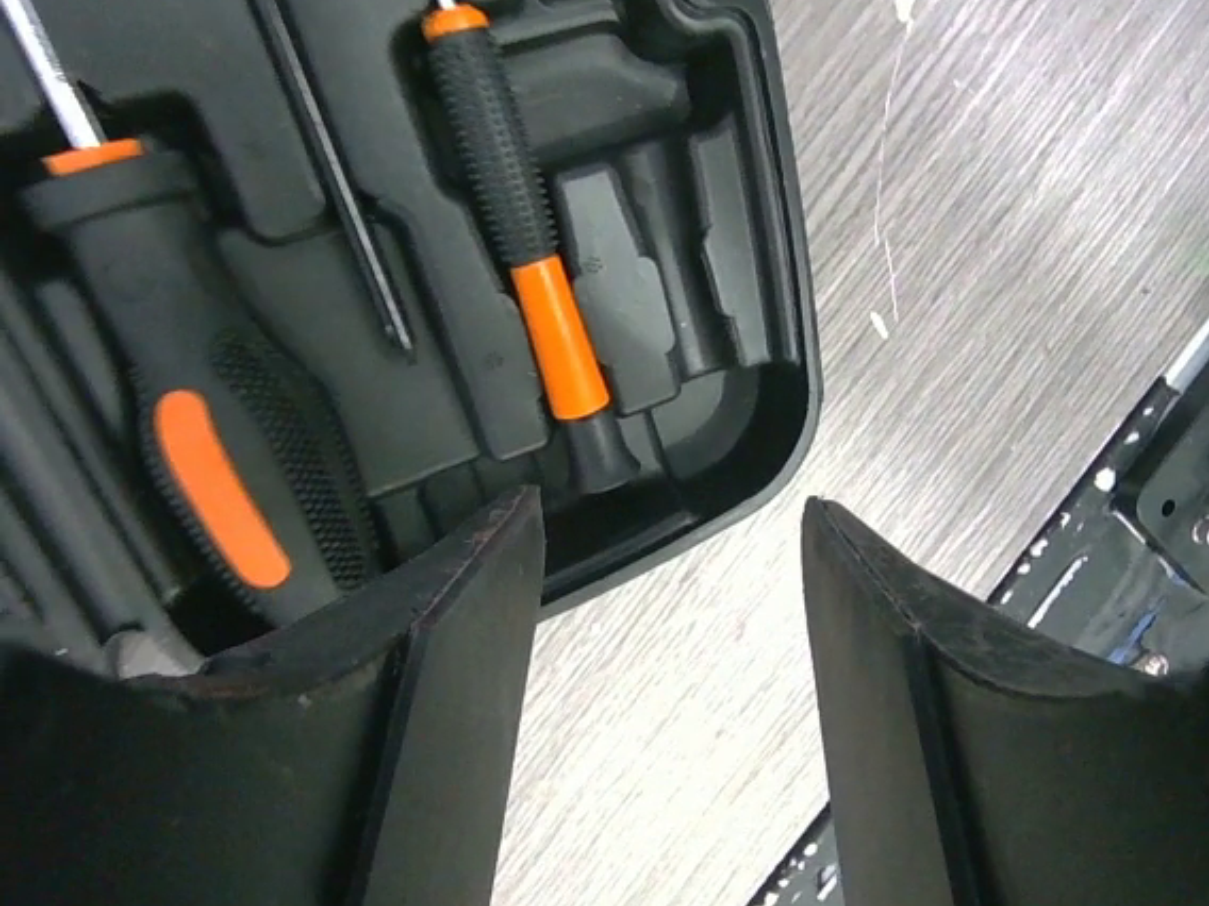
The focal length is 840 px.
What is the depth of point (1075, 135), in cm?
23.8
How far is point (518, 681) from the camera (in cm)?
12.6
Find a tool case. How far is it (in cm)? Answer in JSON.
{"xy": [646, 75], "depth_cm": 17.5}
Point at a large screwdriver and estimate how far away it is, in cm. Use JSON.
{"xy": [499, 166], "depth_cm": 15.9}
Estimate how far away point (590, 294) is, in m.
0.172
